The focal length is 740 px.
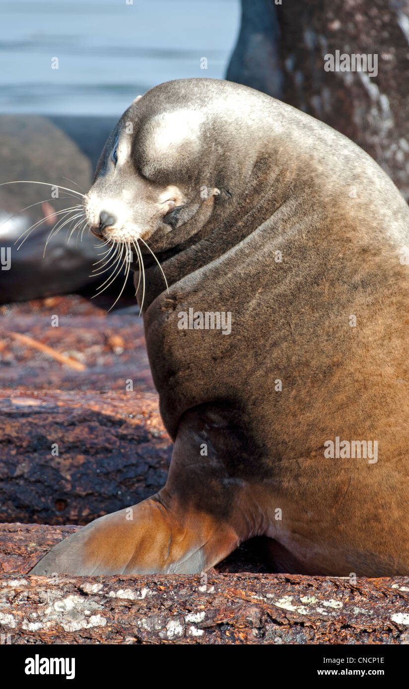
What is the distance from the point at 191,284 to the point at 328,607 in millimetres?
1349

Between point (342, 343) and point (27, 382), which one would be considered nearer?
point (342, 343)

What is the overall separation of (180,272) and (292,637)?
60.1 inches

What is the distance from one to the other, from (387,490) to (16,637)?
1431 mm

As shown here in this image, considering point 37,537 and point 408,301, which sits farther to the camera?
point 37,537

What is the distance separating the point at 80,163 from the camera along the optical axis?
31.8 feet

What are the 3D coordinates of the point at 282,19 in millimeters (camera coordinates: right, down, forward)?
(928, -3888, 8859)

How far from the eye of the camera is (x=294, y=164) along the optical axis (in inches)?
113

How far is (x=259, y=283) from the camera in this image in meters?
2.91

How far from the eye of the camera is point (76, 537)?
3000 millimetres

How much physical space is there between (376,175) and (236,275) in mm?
674

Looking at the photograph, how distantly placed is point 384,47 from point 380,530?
726cm

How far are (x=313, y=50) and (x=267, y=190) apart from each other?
21.8 feet

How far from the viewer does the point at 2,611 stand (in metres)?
2.30

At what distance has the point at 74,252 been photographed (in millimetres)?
9406

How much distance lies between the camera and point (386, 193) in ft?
9.37

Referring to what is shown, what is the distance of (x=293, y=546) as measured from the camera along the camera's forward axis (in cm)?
306

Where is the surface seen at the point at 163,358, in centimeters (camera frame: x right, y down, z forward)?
(-17, 6, 312)

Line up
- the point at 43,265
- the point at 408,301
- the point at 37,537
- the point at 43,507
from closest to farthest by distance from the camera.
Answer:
the point at 408,301 < the point at 37,537 < the point at 43,507 < the point at 43,265

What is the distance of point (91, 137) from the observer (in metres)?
10.0

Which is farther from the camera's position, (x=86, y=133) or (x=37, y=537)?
(x=86, y=133)

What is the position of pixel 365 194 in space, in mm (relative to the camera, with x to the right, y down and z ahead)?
(613, -573, 2820)

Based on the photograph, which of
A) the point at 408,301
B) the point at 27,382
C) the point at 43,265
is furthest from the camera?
the point at 43,265
